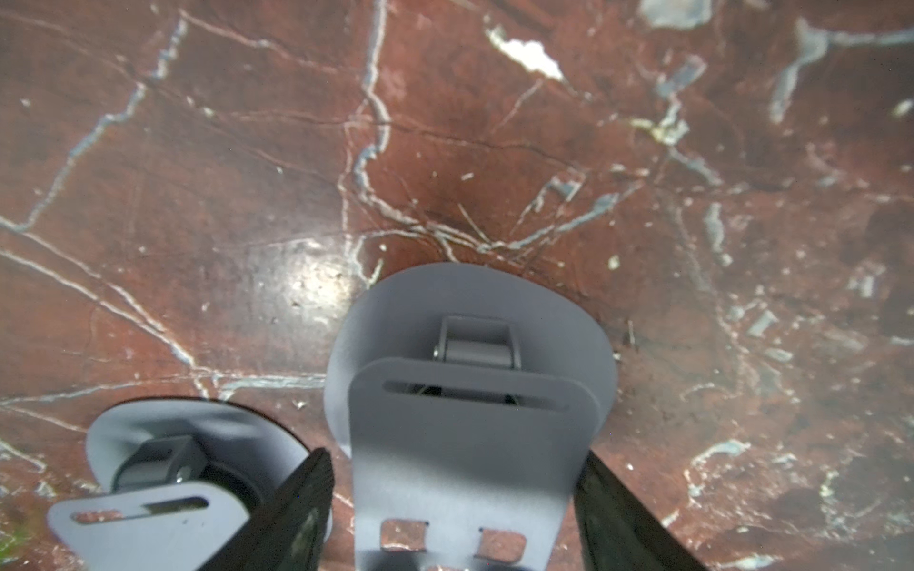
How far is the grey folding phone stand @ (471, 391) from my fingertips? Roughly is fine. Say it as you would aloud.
four centimetres

